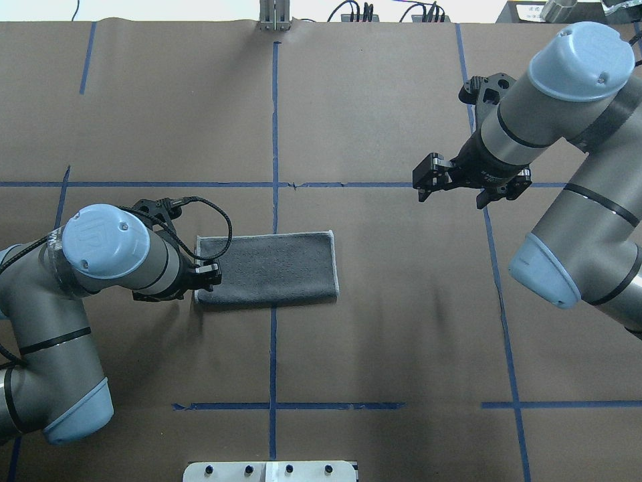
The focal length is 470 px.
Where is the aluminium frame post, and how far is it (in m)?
(274, 15), 0.990 m
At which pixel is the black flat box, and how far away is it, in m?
(513, 12), 1.111 m
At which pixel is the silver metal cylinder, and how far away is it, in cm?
(554, 11), 107.9 cm
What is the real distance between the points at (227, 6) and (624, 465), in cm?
126.0
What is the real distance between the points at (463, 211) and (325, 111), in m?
0.337
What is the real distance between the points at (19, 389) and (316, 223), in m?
0.542
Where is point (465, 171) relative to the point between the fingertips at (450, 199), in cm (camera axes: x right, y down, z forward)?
-2.2, -2.5, -11.8
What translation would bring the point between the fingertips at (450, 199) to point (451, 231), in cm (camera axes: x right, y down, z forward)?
5.2, 4.8, 14.3
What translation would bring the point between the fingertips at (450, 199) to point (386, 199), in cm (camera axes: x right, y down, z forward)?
-6.3, -1.4, 16.8
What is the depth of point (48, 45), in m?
1.013
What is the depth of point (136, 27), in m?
1.030
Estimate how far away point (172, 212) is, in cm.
65.2
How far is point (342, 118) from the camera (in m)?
0.950
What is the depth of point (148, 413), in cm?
75.0
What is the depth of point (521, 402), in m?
0.762
